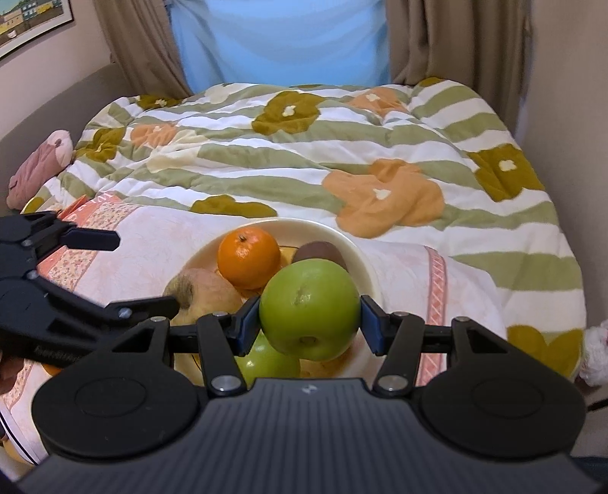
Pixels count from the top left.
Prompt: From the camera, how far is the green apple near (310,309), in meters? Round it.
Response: 0.11 m

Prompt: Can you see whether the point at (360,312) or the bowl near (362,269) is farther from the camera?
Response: The bowl near (362,269)

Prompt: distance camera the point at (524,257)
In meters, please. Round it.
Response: 0.41 m

